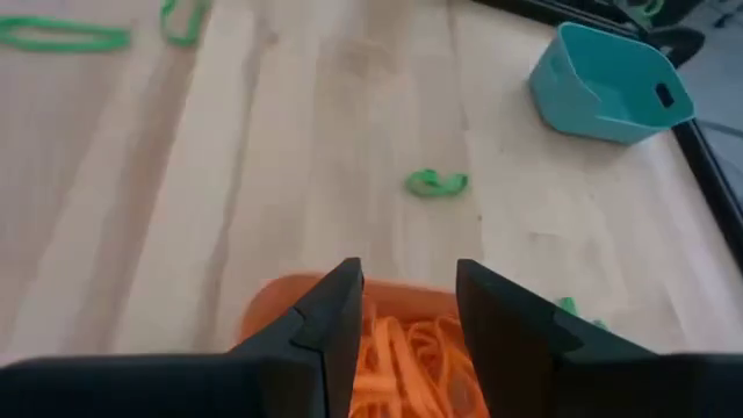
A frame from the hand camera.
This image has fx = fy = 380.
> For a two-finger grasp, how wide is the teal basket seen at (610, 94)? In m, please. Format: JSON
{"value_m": 0.166}
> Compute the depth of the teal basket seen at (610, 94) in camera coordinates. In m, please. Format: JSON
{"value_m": 0.448}
